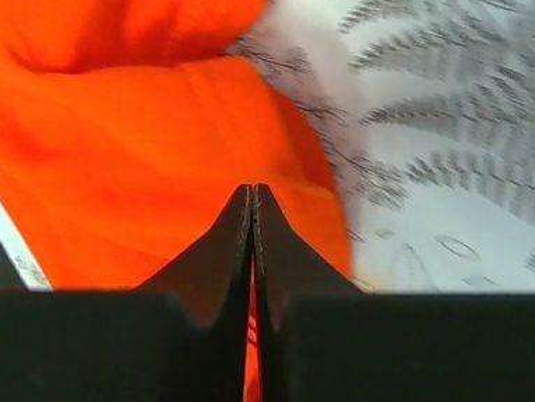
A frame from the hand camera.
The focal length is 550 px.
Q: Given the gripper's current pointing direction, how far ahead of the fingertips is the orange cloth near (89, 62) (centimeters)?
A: 5.3cm
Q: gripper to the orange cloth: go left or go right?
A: Left
